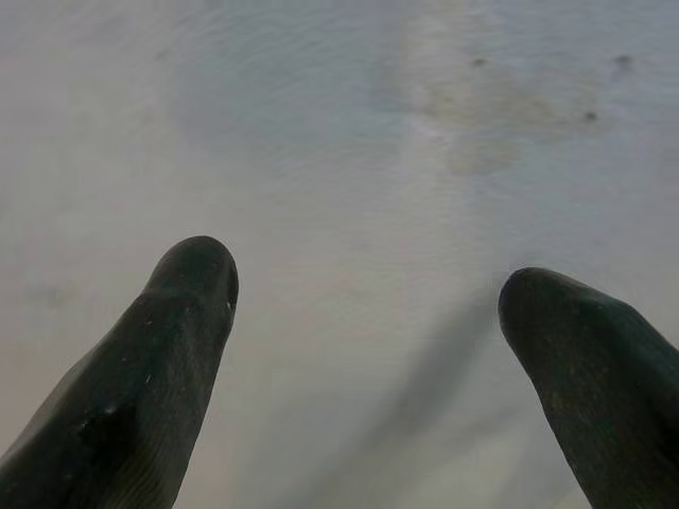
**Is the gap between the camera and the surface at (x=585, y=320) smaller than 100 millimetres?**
yes

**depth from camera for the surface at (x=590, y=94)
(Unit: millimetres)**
201 millimetres

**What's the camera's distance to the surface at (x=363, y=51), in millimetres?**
184 millimetres

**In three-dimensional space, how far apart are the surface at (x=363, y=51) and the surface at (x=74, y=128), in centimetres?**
13.5 centimetres

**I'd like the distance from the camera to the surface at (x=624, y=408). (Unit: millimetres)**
63 millimetres

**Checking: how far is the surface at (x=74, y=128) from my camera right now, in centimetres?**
19.6 centimetres

